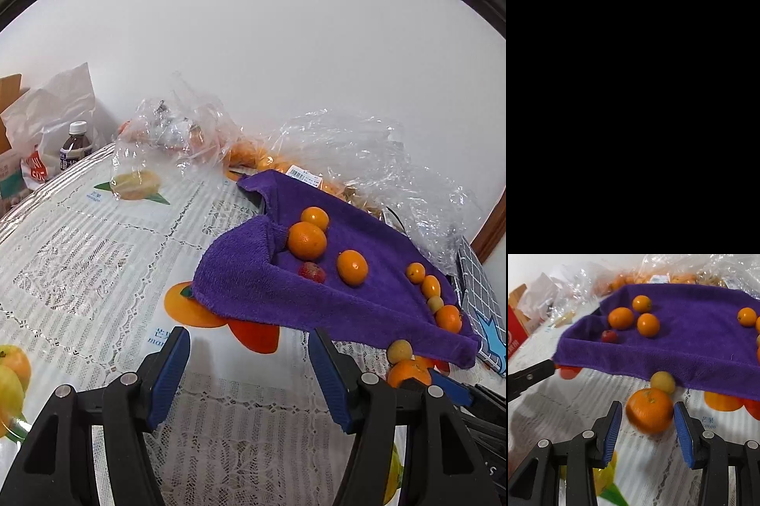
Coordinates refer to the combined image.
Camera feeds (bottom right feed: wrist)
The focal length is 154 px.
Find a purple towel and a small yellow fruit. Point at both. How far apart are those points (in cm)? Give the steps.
Purple towel: pixel (694, 326), depth ~ 22.0 cm
Small yellow fruit: pixel (662, 382), depth ~ 14.4 cm
Offset across the image ~ 9.5 cm
Depth offset = 22.0 - 14.4 = 7.6 cm
Total distance = sqrt(offset across the image**2 + depth offset**2) = sqrt(9.5**2 + 7.6**2) = 12.2 cm
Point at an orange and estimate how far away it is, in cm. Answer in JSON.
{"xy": [649, 414], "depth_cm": 11.3}
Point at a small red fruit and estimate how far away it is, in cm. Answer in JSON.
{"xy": [609, 336], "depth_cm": 20.8}
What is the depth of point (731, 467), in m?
0.095
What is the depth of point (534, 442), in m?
0.128
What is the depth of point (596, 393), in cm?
17.2
